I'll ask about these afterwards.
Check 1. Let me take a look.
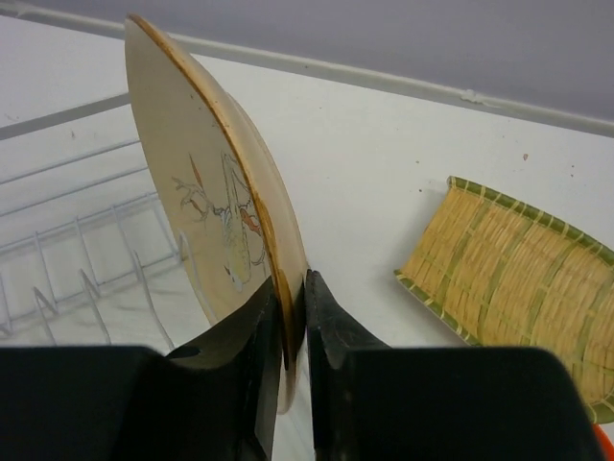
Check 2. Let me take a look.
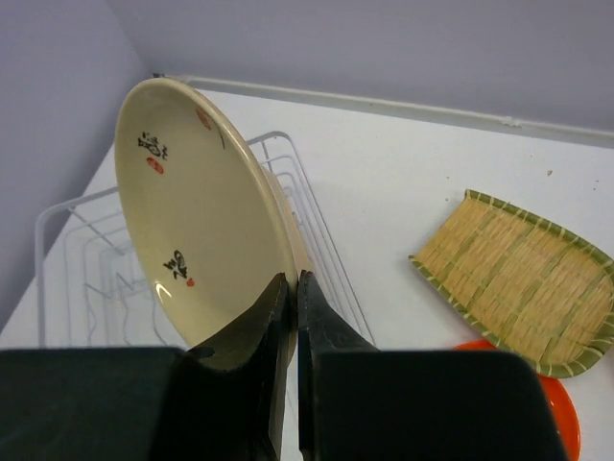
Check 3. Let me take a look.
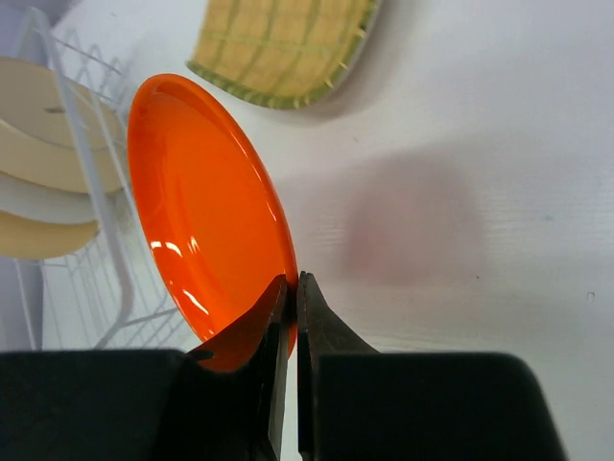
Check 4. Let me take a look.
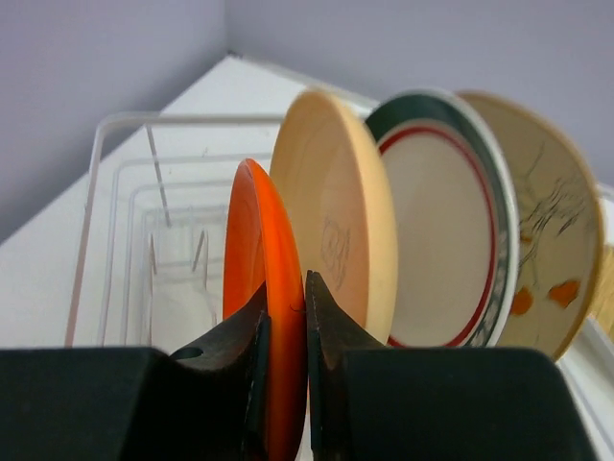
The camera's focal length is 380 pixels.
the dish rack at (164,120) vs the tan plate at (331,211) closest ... The tan plate.
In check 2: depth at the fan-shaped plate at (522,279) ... 0.45 m.
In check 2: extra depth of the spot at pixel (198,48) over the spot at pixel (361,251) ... 0.12 m.
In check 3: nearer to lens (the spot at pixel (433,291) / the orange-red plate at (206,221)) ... The orange-red plate at (206,221).
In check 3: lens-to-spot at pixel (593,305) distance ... 0.19 m.
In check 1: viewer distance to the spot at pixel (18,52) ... 0.39 m.
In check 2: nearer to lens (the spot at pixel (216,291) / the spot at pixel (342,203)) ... The spot at pixel (216,291).
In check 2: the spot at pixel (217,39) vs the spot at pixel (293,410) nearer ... The spot at pixel (293,410).
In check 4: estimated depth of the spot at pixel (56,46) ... 0.34 m.
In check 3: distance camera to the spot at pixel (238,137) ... 0.13 m.
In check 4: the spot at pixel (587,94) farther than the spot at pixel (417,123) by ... 0.22 m.
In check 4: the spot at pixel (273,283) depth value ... 0.11 m.
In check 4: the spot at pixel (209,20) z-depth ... 0.54 m.
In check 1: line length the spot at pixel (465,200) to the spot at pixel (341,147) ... 0.14 m.
